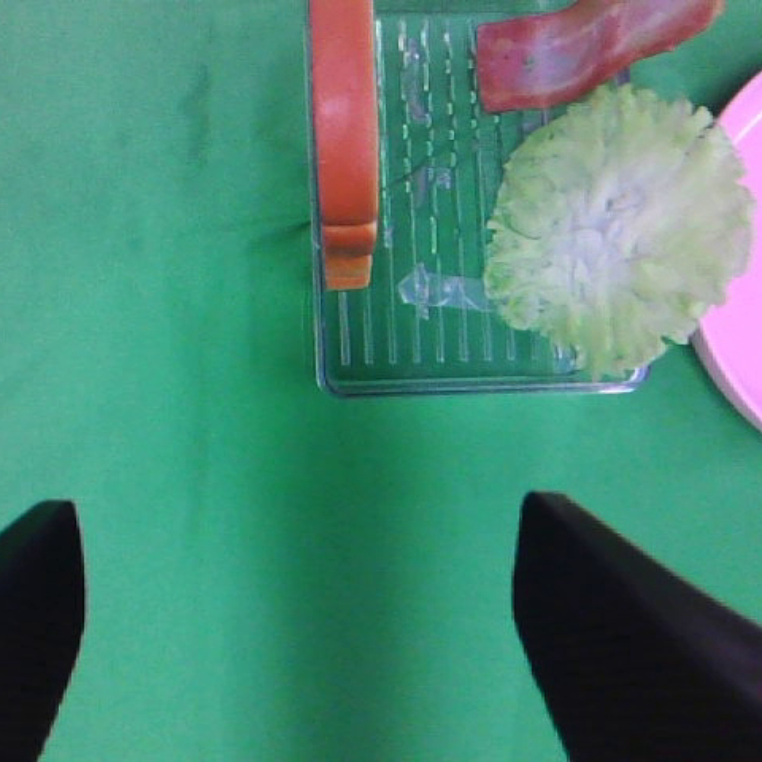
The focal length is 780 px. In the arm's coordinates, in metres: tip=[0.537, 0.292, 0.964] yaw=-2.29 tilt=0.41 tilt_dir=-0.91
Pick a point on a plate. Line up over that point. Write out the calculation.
Plate: at (750, 342)
Where the gripper would land: (244, 435)
Offset right in the image ~ 0.231 m
Offset up in the image ~ 0.046 m
Image right, in the arm's axes = (cos(yaw), sin(yaw)) = (cos(-2.29), sin(-2.29)) = (-0.659, -0.752)
Image up, in the arm's axes = (-sin(yaw), cos(yaw)) = (0.752, -0.659)
Move = offset right * image right + offset up * image up = 0.231 * (-0.659, -0.752) + 0.046 * (0.752, -0.659) = (-0.118, -0.204) m
Target = tip + move = (0.537, 0.292) + (-0.118, -0.204) = (0.419, 0.088) m
Length of the move = sqrt((-0.118)**2 + (-0.204)**2) = 0.236 m
Lined up to begin with (within 0.02 m)? 0.236 >= 0.02, so no
